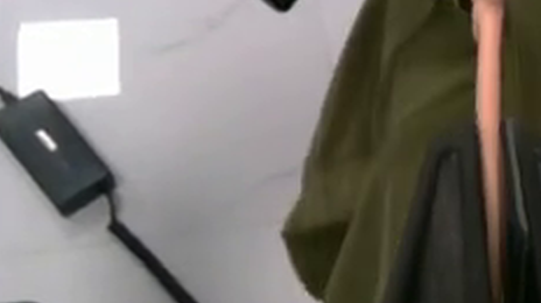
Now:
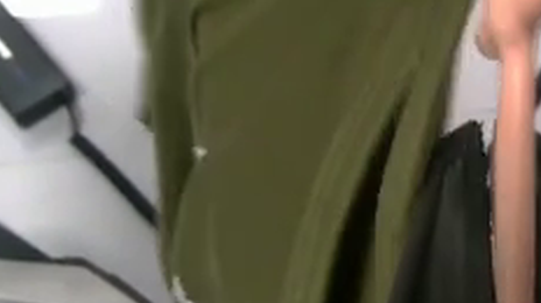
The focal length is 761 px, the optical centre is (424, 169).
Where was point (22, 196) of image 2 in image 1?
[66, 283]
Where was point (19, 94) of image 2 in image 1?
[63, 184]
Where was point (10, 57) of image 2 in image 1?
[55, 149]
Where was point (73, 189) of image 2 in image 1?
[113, 276]
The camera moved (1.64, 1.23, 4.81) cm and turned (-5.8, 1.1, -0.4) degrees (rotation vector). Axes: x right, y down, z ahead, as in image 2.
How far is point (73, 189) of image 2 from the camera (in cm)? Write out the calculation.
Same point in image 1: (113, 276)
Lens distortion: small
Without the rotation = (113, 276) rotated by (5.8, -1.1, 0.4) degrees = (98, 197)
Shift in x = 98 - 73 = 25 px
Pixels from centre = 98 - 424 = -326 px
Depth = (focal length * move right - pixels from centre * move ahead) / shift = (761 * 1.64 - (-326) * 4.81) / 25 = (1248.04 - (-1568.06)) / 25 = 2816.1 / 25 = 112.6 cm
